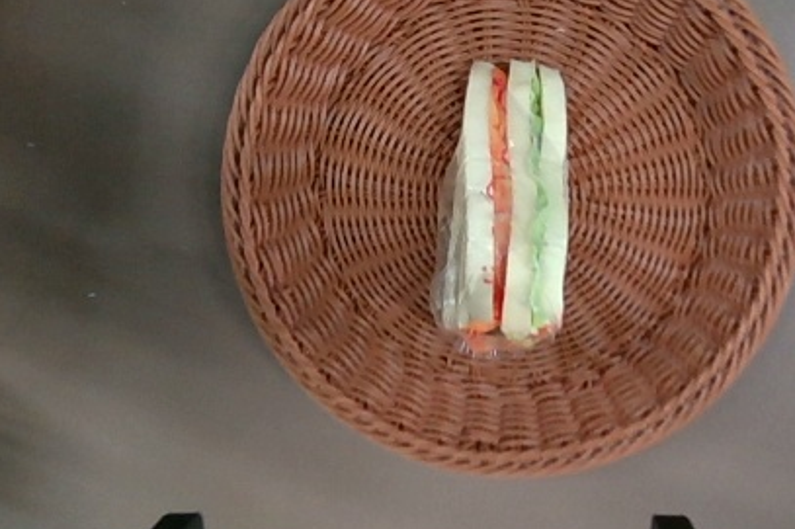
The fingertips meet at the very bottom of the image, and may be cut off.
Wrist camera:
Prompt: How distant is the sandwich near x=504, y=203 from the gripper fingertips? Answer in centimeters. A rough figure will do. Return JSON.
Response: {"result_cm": 20}

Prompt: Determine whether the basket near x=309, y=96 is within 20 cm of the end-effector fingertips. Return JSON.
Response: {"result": false}

